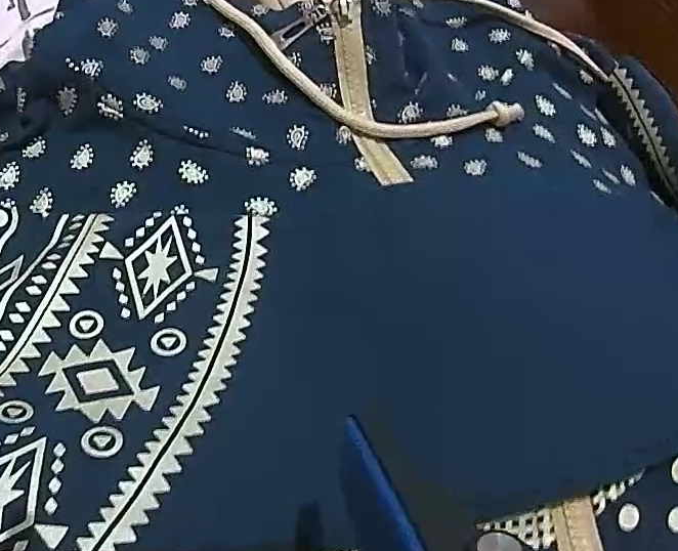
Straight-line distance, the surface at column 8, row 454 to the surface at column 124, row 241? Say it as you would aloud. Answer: Ten centimetres.
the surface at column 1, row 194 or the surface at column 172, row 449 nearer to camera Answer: The surface at column 172, row 449.
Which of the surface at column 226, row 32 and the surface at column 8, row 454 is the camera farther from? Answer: The surface at column 226, row 32.
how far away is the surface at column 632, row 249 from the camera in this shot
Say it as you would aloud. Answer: Twenty-five centimetres.
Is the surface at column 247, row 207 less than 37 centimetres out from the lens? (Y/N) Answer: Y.
